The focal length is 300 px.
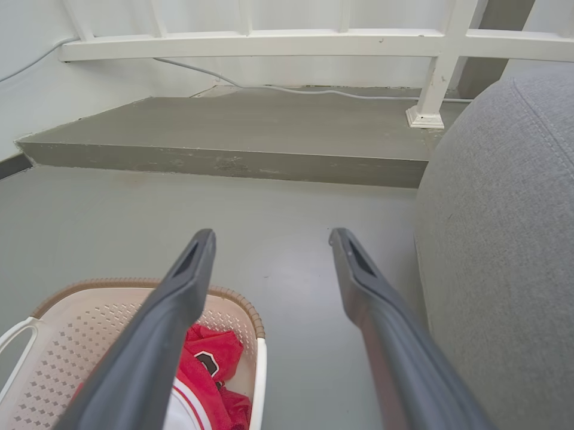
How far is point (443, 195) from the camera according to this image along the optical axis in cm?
34.1

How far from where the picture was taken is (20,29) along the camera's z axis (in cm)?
56.2

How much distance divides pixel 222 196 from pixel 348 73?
19.70 inches

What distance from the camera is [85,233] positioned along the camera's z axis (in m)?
0.572

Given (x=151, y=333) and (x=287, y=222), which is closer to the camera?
(x=151, y=333)

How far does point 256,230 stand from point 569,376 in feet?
1.524

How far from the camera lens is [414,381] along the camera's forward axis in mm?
59

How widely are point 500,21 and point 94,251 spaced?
3.342 feet

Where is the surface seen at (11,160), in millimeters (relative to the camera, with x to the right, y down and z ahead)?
(-725, -145, 695)

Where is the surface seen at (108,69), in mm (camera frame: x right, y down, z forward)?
(-466, -383, 718)

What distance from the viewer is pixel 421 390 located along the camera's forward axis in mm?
57

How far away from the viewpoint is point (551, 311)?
0.181 m

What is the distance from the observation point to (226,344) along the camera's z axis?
373mm

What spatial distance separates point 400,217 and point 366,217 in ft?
0.207

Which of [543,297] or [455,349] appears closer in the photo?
[543,297]

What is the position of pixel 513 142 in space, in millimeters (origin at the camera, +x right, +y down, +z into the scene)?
(190, -61, 255)

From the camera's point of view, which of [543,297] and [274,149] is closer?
[543,297]

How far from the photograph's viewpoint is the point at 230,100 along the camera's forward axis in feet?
2.601

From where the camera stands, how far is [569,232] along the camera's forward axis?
18.9cm

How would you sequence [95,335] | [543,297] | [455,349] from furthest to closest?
[95,335] → [455,349] → [543,297]

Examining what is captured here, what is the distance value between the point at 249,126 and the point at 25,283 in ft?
1.842

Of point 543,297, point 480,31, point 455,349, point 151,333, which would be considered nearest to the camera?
point 151,333

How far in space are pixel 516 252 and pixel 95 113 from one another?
3.079ft
